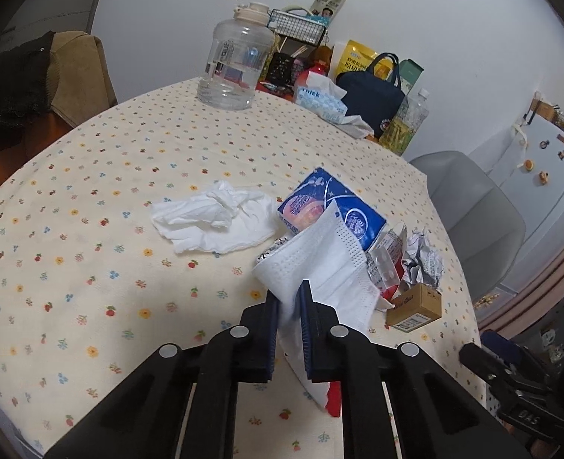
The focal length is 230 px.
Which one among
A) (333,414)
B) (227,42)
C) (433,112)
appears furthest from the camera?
(433,112)

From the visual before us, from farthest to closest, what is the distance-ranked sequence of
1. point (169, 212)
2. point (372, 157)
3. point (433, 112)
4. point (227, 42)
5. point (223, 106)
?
point (433, 112) → point (372, 157) → point (223, 106) → point (227, 42) → point (169, 212)

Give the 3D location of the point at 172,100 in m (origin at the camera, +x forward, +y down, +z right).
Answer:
(0.352, -0.244, -0.209)

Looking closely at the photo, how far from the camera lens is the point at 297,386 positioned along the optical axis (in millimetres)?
128

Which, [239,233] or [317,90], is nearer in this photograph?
[239,233]

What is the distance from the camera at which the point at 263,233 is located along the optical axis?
0.209m

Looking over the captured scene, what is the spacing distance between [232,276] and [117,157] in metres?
0.196

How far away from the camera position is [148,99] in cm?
32.6

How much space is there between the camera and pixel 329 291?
0.145 meters

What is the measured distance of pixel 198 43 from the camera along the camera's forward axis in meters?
0.773

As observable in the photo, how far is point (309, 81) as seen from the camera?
0.513m

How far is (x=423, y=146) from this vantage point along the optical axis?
947 mm

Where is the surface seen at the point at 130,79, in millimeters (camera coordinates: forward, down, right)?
(897, -853, -875)

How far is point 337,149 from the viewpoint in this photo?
0.438 metres

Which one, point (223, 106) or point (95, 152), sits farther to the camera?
point (223, 106)

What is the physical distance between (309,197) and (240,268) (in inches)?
3.01

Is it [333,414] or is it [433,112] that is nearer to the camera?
[333,414]

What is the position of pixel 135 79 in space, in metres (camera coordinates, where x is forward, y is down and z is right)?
(0.898, -0.841, -0.829)

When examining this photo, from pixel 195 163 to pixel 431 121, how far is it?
1112 mm

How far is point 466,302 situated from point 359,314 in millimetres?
249

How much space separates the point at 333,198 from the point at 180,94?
1.345 feet

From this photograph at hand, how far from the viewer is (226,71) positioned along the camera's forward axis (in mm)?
339

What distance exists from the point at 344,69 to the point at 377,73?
12.5 centimetres
